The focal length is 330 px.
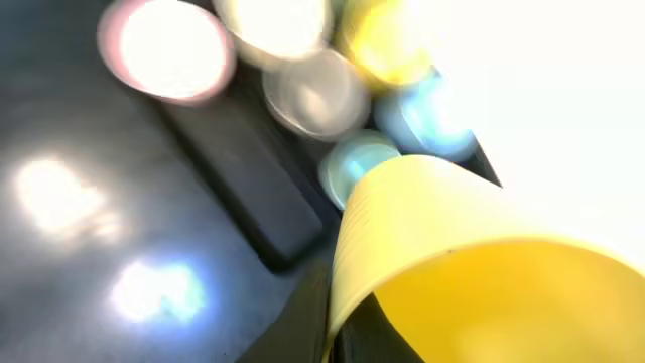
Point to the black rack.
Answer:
(242,176)

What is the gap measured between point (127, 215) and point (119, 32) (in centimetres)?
16.6

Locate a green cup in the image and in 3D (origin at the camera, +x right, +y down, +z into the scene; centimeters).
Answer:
[355, 165], at (3.6, -1.5, 29.5)

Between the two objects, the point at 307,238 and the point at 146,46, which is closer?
the point at 146,46

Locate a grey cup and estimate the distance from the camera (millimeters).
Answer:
(317, 93), 299 millimeters

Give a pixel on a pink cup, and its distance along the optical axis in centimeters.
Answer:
(165, 50), 25.1 centimeters

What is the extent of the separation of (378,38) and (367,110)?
6.5 centimetres

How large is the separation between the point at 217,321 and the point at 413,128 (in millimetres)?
281

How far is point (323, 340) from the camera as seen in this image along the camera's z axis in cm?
6.2

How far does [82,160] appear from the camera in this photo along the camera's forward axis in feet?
1.002

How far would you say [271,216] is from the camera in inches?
14.13

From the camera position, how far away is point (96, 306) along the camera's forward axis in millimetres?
308

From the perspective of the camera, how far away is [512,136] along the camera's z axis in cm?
32.3

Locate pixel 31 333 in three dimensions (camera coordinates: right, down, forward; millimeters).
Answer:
(-255, 136, 292)

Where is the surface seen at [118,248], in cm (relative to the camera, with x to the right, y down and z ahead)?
(-19.1, 6.4, 31.4)

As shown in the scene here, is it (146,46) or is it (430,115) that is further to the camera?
(430,115)

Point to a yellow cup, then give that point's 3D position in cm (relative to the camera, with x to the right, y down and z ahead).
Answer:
(388, 45), at (6.8, -12.7, 30.2)

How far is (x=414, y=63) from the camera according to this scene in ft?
1.030

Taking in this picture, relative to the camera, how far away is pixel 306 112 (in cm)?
30.3

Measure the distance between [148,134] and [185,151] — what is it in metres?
0.038

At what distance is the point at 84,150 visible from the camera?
306 millimetres

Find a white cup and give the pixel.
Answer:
(277, 18)
